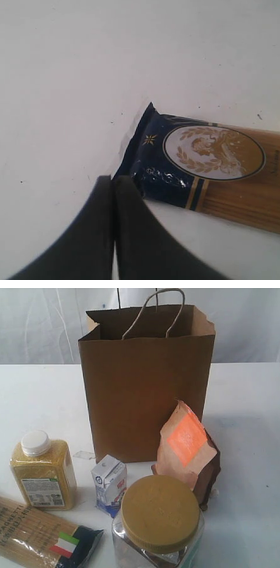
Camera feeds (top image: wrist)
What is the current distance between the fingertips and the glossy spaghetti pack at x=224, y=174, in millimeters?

130

